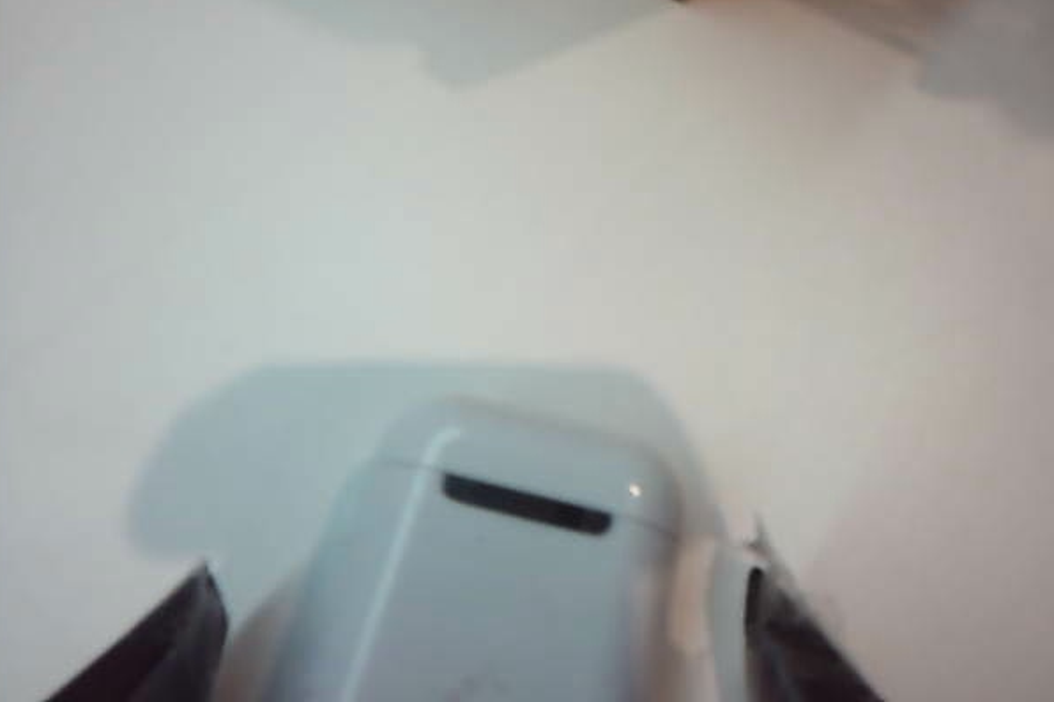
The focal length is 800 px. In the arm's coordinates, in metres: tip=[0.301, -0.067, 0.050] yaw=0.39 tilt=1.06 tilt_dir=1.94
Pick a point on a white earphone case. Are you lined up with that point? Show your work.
White earphone case: pixel (483, 579)
Spot straight below the gripper: (483, 612)
Error right in the image ≈ 0.001 m
Error up in the image ≈ 0.004 m
Image right, in the arm's axes = (cos(yaw), sin(yaw)) = (cos(0.39), sin(0.39)) = (0.925, 0.380)
Image up, in the arm's axes = (-sin(yaw), cos(yaw)) = (-0.380, 0.925)
Move = error right × image right + error up × image up = 0.001 × (0.925, 0.380) + 0.004 × (-0.380, 0.925) = (-0.001, 0.004) m
Target = tip + move = (0.301, -0.067) + (-0.001, 0.004) = (0.300, -0.063) m
Length of the move = √((-0.001)² + 0.004²) = 0.004 m
Lined up (within 0.02 m)? 0.004 < 0.02, so yes
